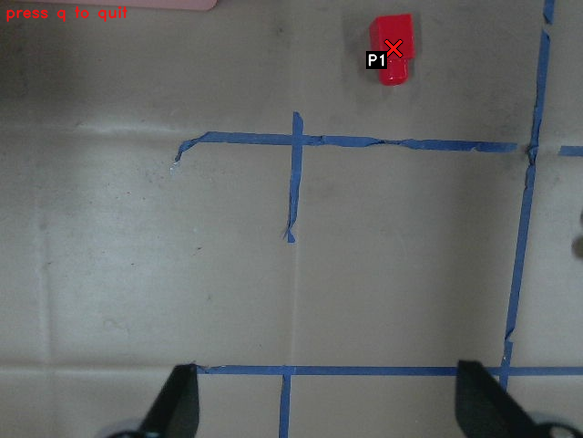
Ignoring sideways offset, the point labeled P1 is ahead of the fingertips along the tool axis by twenty-four centimetres.
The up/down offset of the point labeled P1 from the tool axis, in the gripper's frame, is eighteen centimetres up.
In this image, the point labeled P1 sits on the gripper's right.
